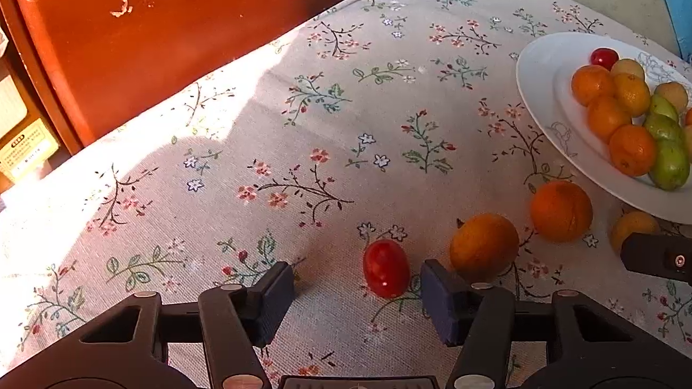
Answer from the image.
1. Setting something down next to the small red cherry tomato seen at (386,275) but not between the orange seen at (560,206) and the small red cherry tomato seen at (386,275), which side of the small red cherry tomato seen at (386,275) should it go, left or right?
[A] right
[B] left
B
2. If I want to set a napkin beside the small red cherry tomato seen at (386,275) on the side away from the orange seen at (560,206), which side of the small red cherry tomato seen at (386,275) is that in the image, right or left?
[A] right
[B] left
B
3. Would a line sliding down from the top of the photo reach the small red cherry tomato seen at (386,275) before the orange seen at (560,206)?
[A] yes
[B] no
B
